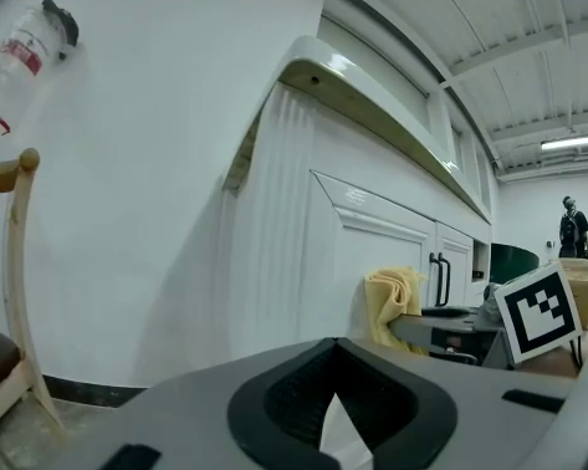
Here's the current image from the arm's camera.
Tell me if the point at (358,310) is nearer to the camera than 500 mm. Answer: Yes
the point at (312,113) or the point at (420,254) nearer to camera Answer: The point at (312,113)
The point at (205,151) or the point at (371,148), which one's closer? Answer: The point at (371,148)
